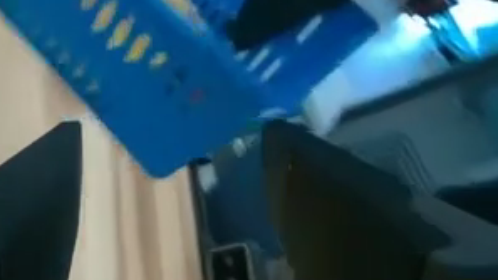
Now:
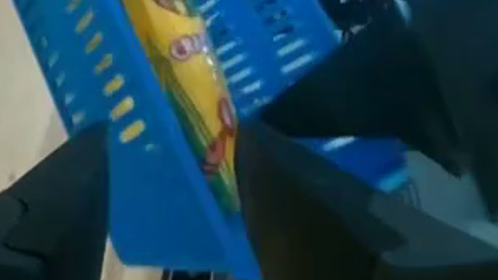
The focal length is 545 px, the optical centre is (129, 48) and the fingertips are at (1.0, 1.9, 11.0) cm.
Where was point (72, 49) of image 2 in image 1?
[54, 1]
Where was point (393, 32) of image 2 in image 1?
out of view
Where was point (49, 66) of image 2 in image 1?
[36, 35]
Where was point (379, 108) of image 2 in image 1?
out of view
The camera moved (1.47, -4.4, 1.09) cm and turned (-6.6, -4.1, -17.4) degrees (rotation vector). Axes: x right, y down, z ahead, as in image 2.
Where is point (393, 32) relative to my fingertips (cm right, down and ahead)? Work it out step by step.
Same point in image 1: out of view, so can't triangulate
Depth by eye ≈ 18.5 cm
Right of the camera = (x − centre x) × depth / focal length = (393 − 129) × 18.5 / 545 = 9.0 cm
Down from the camera = (y − centre y) × depth / focal length = (32 − 48) × 18.5 / 545 = -0.5 cm
Offset = (right, down, depth) − fingertips = (9.0, -0.5, 18.5) − (1.0, 1.9, 11.0) = (8.0, -2.4, 7.5) cm
Between the fingers? no
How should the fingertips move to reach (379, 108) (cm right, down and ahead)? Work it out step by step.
Same point in image 1: out of view, so can't triangulate
Depth by eye ≈ 19.1 cm
Right of the camera = (x − centre x) × depth / focal length = (379 − 129) × 19.1 / 545 = 8.8 cm
Down from the camera = (y − centre y) × depth / focal length = (108 − 48) × 19.1 / 545 = 2.1 cm
Offset = (right, down, depth) − fingertips = (8.8, 2.1, 19.1) − (1.0, 1.9, 11.0) = (7.8, 0.2, 8.1) cm
Between the fingers? no
